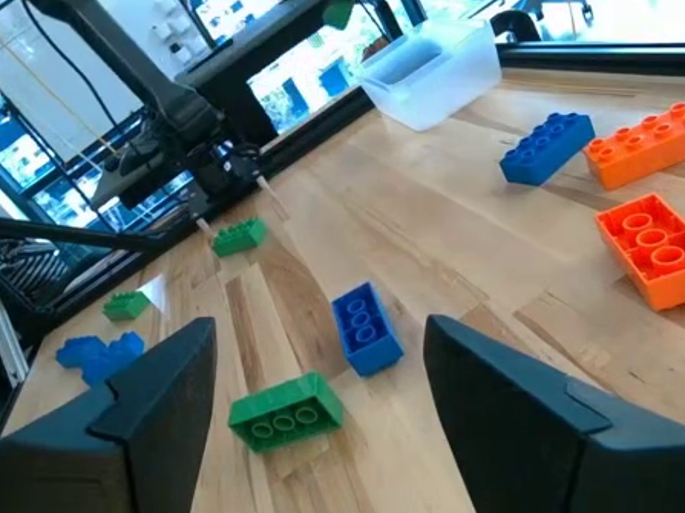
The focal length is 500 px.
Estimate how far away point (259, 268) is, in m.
0.530
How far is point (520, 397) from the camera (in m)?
0.070
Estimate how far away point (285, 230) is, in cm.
57.0
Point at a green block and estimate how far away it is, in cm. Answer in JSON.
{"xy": [278, 417], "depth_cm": 30.2}
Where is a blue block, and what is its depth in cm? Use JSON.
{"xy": [534, 160], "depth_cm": 37.2}
